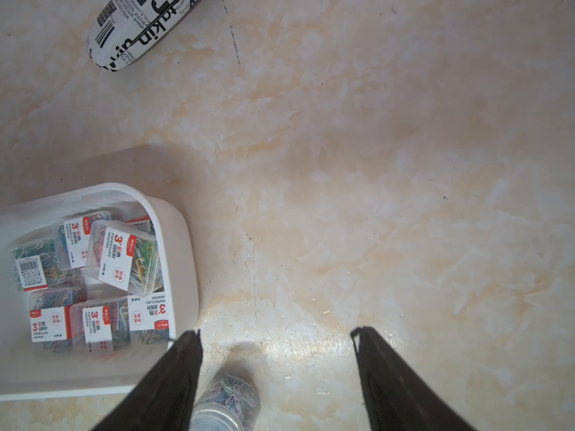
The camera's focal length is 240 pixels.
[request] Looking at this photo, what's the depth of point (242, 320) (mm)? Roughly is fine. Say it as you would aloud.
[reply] two hundred fifty-two millimetres
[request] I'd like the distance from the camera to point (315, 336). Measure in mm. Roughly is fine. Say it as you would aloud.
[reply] two hundred forty-three millimetres
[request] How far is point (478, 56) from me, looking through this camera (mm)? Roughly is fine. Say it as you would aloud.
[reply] two hundred twenty-six millimetres
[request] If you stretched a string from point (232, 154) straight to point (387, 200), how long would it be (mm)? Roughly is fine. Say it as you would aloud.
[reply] one hundred sixty-two millimetres
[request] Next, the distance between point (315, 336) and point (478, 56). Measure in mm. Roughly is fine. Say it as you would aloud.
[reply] two hundred eighty-six millimetres
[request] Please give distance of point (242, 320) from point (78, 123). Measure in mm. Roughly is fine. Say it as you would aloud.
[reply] two hundred ninety-five millimetres
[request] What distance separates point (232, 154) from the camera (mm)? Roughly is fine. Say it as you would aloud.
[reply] two hundred fifty-four millimetres
